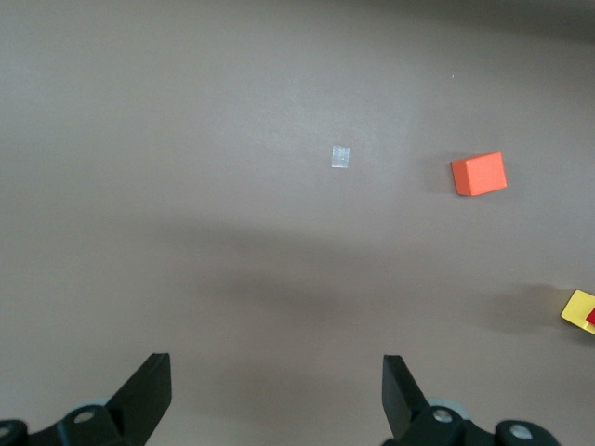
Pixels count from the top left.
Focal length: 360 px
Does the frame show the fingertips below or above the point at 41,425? Above.
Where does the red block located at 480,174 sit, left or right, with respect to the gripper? Right.
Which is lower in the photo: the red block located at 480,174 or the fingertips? The fingertips.
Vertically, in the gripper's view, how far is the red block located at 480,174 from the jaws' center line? Up by 10.5 centimetres.
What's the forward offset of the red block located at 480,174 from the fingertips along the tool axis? Approx. 33.0 centimetres.
